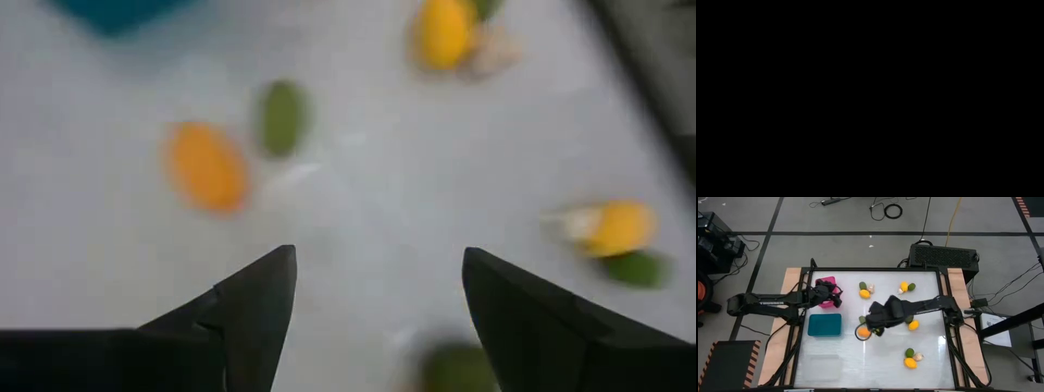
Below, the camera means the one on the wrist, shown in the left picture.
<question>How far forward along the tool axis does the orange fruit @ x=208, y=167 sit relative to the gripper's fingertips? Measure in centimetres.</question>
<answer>14.6 cm.</answer>
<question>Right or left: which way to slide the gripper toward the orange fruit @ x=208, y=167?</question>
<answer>Left.</answer>
